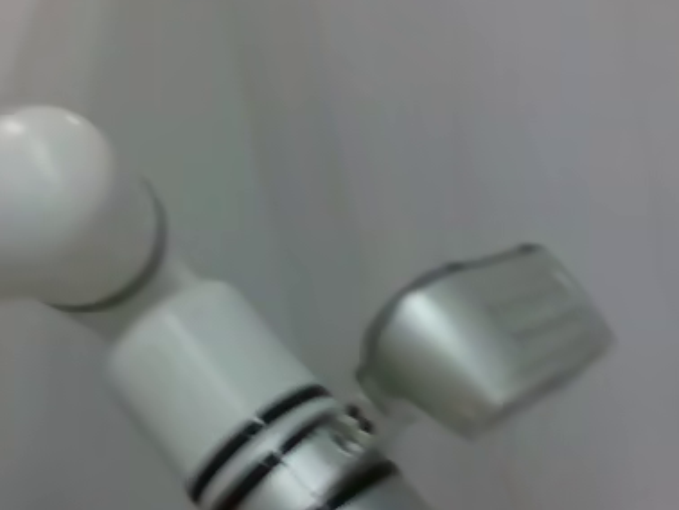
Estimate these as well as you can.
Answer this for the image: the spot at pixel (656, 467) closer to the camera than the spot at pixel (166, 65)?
Yes.
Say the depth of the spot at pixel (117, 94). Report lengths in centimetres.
96.4
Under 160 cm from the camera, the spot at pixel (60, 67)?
Yes.
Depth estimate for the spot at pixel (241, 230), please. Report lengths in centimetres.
96.8
